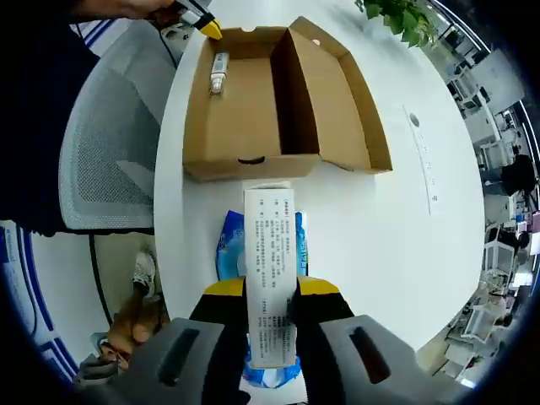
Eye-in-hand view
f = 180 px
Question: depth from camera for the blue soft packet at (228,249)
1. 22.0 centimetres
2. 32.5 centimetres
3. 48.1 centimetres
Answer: 1

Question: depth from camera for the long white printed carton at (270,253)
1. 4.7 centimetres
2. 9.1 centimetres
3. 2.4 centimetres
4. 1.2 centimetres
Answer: 2

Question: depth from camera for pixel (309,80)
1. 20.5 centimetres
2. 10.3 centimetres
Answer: 1

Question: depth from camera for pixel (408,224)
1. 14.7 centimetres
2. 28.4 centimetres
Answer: 2

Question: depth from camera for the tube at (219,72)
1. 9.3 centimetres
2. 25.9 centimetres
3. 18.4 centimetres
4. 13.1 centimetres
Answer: 2

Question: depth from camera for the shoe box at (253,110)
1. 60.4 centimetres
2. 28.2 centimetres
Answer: 2

